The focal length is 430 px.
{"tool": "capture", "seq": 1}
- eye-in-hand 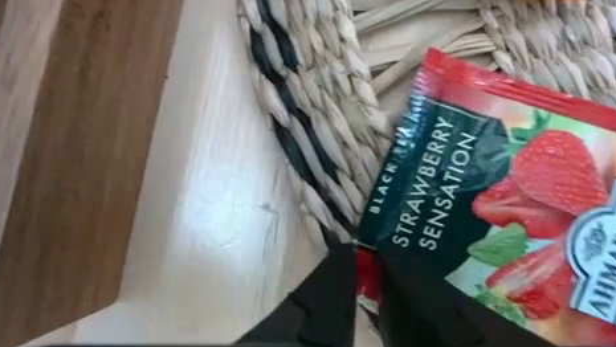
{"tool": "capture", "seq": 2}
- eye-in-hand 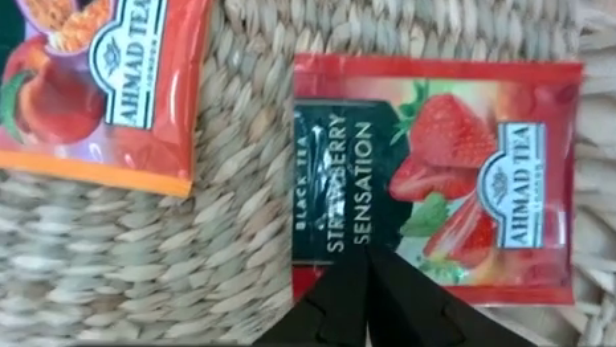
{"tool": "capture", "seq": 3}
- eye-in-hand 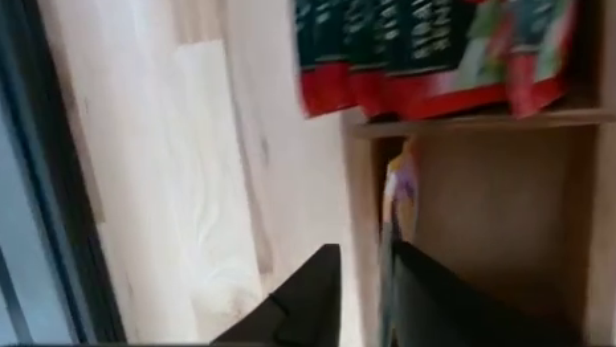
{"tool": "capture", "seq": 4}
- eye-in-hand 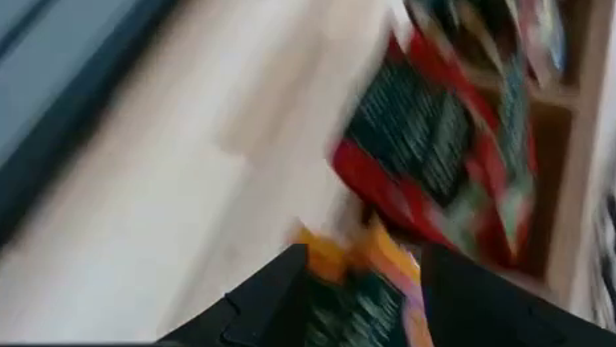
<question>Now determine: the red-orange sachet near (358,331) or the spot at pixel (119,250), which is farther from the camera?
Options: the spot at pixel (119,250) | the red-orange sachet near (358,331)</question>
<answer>the spot at pixel (119,250)</answer>
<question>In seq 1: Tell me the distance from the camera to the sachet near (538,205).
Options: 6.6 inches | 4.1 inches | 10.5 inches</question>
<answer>4.1 inches</answer>
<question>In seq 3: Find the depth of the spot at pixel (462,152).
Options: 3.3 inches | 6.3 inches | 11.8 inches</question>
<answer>6.3 inches</answer>
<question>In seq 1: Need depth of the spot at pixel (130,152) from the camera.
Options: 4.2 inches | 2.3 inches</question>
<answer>4.2 inches</answer>
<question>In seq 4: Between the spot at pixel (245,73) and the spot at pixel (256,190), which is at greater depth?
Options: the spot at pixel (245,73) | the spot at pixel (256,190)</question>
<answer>the spot at pixel (245,73)</answer>
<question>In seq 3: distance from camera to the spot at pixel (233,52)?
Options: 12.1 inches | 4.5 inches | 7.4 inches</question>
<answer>7.4 inches</answer>
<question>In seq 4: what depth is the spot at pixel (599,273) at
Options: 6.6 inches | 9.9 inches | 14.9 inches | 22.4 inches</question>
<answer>6.6 inches</answer>
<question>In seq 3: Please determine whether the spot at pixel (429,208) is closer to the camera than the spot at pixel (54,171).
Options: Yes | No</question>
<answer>Yes</answer>
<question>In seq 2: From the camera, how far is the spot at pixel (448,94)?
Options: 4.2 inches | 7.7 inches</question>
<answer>4.2 inches</answer>
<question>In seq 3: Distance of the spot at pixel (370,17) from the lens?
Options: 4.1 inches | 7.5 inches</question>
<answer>4.1 inches</answer>
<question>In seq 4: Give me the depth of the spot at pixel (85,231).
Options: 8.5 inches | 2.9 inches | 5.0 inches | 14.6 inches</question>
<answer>8.5 inches</answer>
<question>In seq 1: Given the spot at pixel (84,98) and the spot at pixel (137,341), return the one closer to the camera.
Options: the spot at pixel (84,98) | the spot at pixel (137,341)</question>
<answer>the spot at pixel (84,98)</answer>
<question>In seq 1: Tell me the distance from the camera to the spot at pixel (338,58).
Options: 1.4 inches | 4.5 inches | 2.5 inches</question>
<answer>4.5 inches</answer>
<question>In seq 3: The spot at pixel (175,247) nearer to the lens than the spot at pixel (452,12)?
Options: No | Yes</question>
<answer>No</answer>
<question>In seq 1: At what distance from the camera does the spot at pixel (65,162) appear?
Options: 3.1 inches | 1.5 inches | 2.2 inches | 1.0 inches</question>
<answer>3.1 inches</answer>
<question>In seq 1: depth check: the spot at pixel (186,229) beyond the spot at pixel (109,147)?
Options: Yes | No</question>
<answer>Yes</answer>
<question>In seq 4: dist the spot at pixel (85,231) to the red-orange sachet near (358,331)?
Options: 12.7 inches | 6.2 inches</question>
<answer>6.2 inches</answer>
